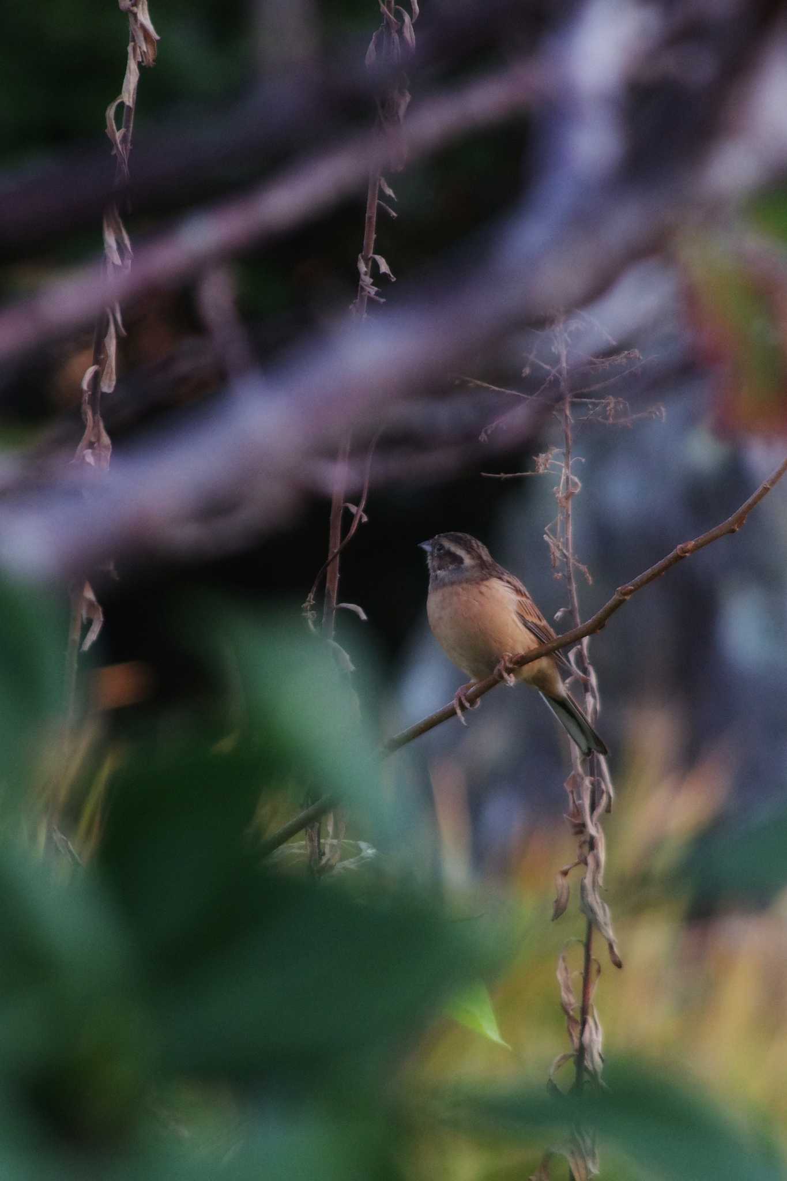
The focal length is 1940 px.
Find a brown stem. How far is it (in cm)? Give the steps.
Location: (586, 672)
Endpoints: (562, 324), (579, 1091)
Apparent size = √((579 - 562)² + (1091 - 324)²) = 767 px
Real size ≈ 39.3 cm
Depth = focal length × real size / apparent size = 1940 × 39.3 / 767 = 99.4 cm
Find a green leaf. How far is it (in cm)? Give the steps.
Location: (297, 710)
Endpoints: (217, 601), (392, 840)
Apparent size = √((392 - 217)² + (840 - 601)²) = 296 px
Real size ≈ 9.1 cm
Depth = focal length × real size / apparent size = 1940 × 9.1 / 296 = 59.6 cm
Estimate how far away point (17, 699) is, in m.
0.59
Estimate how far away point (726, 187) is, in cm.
81.3
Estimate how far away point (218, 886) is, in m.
0.60
